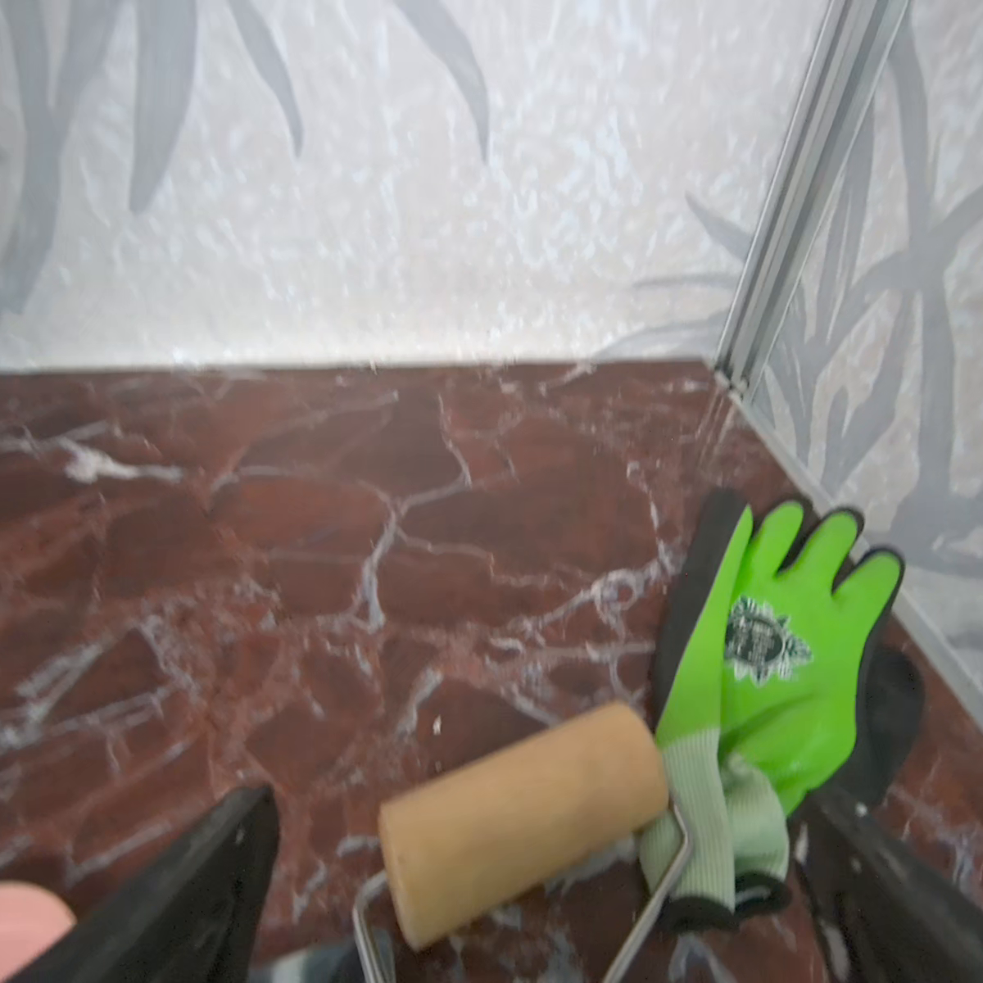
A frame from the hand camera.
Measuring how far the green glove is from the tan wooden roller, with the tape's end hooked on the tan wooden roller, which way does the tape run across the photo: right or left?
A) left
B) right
B) right

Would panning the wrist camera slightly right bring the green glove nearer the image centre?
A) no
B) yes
B) yes

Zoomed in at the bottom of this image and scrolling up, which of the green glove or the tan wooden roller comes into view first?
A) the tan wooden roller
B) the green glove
A) the tan wooden roller

